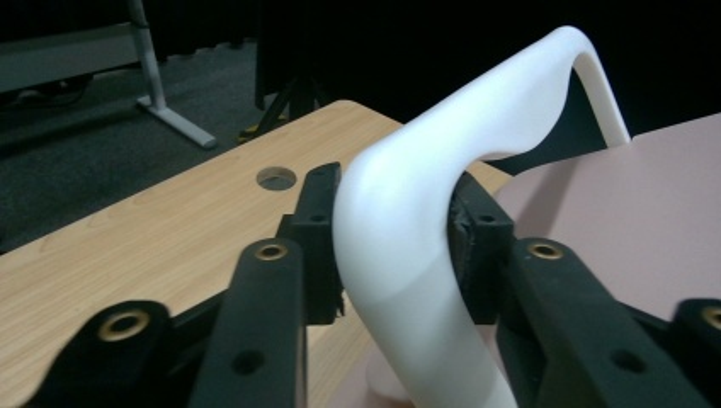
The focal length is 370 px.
depth check: the point at (546, 264) vs the point at (75, 243), which is farther
Return JSON. -> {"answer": "point at (75, 243)"}
What depth would a depth sensor at the camera report for the point at (691, 318)? (in centimeters) Return JSON. -> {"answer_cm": 6.1}
checking depth order, the point at (305, 97) or the point at (385, 94) nearer the camera? Return JSON. -> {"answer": "point at (385, 94)"}
What distance separates the point at (490, 97) from the camera? (in centimeters) Return JSON. -> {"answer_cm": 10.9}
what depth is the point at (62, 45) at
(in centimeters) Return JSON. -> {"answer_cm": 131.4}
